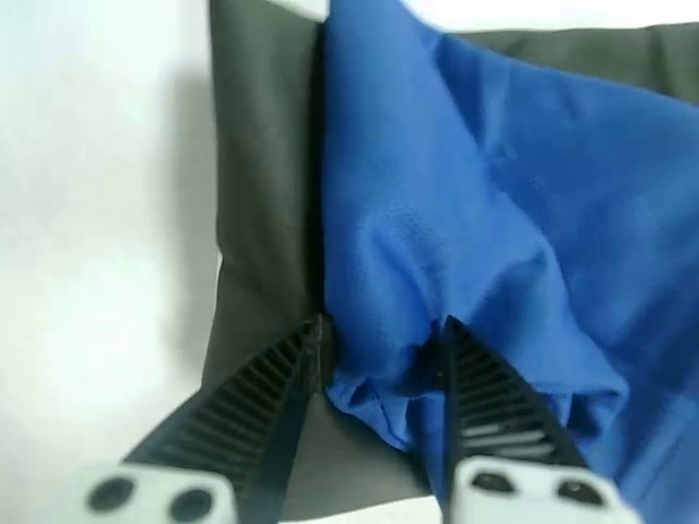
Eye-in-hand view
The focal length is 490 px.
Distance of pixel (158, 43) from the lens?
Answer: 6.7 in.
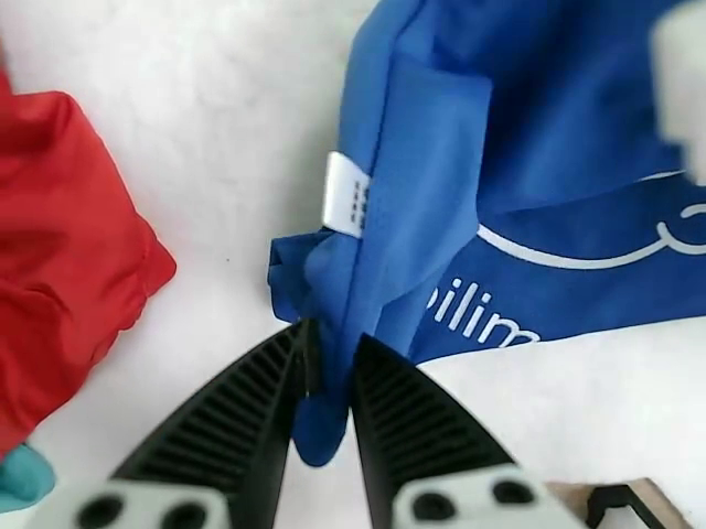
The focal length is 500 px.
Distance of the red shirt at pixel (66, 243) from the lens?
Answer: 6.8 in.
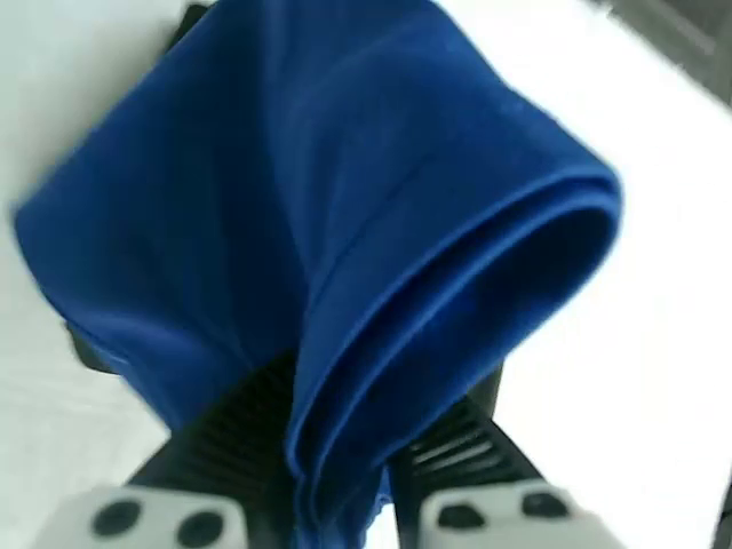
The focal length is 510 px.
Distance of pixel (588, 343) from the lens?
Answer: 11.8 in.
